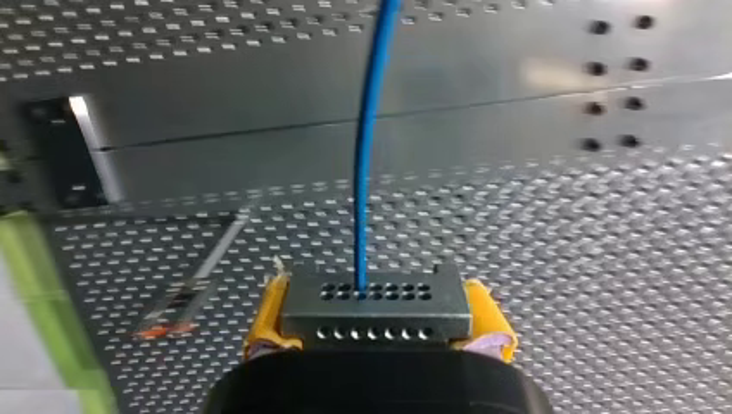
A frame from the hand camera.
Q1. 200 millimeters: is the spot at 641,66 farther than that from the camera? Answer yes or no.
A1. Yes.

Q2. Taking 240 millimeters as the threshold, is the spot at 713,295 beyond it from the camera? Answer yes or no.
A2. Yes.

Q3. The spot at 97,313 and the spot at 713,295: distance?
A3. About 594 millimeters.

Q4. Are the camera and the spot at 102,261 separated by more than 700 millimeters? Answer yes or no.
A4. No.

Q5. The spot at 301,202 and the spot at 97,313: which of them is farther from the lens?
A5. The spot at 97,313.

Q6. If I drew a straight line from the spot at 551,351 to the spot at 102,261, how long would it be?
A6. About 447 millimeters.

Q7. Does the spot at 551,351 lie beyond 310 millimeters of the camera? Answer yes or no.
A7. Yes.

Q8. What depth does the camera see the spot at 644,211 at?
A8. About 444 millimeters.

